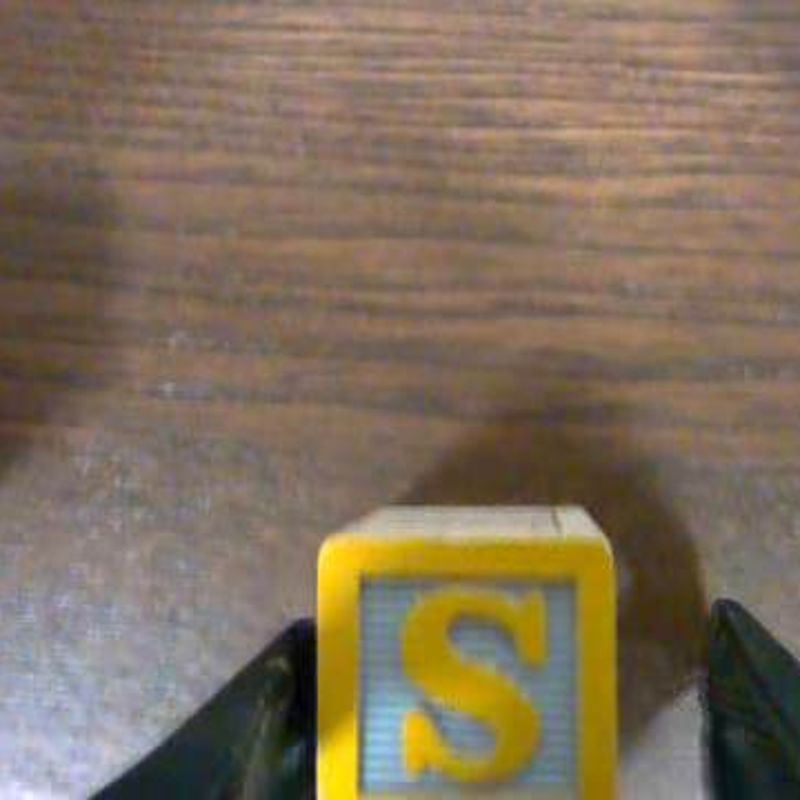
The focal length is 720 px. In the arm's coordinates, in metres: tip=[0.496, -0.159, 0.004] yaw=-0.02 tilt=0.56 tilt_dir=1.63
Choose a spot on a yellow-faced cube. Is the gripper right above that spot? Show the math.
Yellow-faced cube: at (463, 590)
Spot straight below the gripper: (488, 656)
Error right in the image ≈ -0.001 m
Error up in the image ≈ 0.012 m
Image right, in the arm's axes = (cos(yaw), sin(yaw)) = (cos(-0.02), sin(-0.02)) = (1.000, -0.020)
Image up, in the arm's axes = (-sin(yaw), cos(yaw)) = (0.020, 1.000)
Move = error right · image right + error up · image up = -0.001 · (1.000, -0.020) + 0.012 · (0.020, 1.000) = (-0.001, 0.012) m
Target = tip + move = (0.496, -0.159) + (-0.001, 0.012) = (0.495, -0.147) m
Length of the move = √((-0.001)² + 0.012²) = 0.012 m
Lined up (within 0.02 m)? 0.012 < 0.02, so yes
